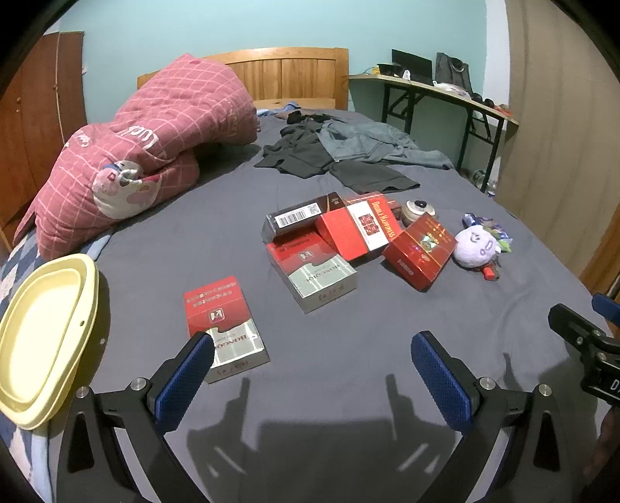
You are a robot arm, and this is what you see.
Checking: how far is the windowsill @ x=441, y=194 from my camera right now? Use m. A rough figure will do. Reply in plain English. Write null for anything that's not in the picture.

null

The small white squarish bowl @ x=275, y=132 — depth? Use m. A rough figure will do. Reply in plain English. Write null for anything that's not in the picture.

null

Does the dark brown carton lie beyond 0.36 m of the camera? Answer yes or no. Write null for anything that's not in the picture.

No

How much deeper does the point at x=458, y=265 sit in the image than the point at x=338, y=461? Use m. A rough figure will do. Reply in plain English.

About 0.13 m further away.

